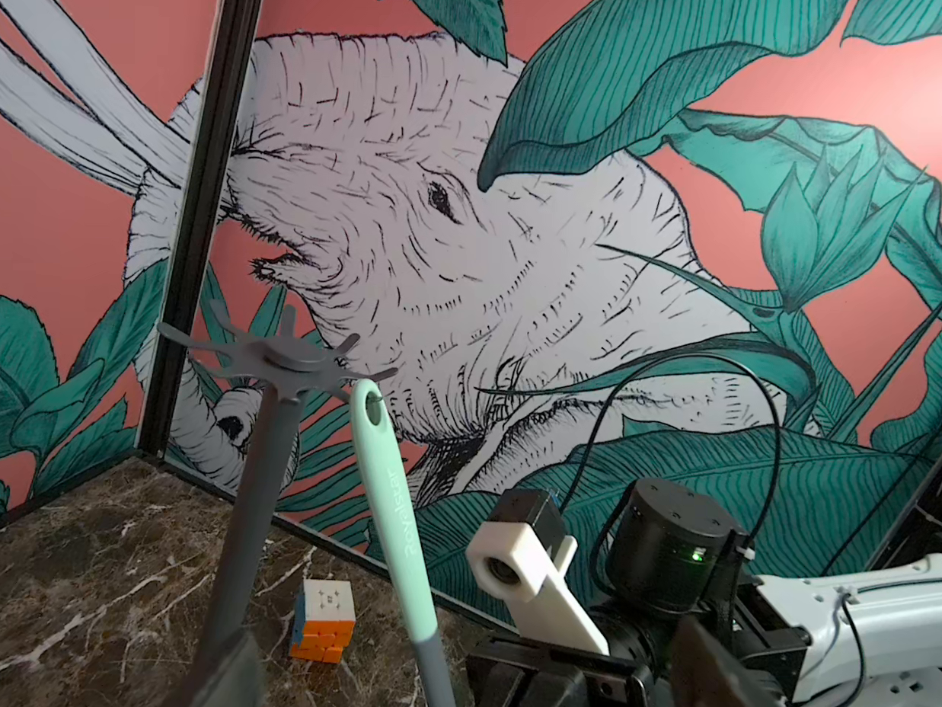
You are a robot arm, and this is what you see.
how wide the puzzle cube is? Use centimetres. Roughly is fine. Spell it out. Six centimetres
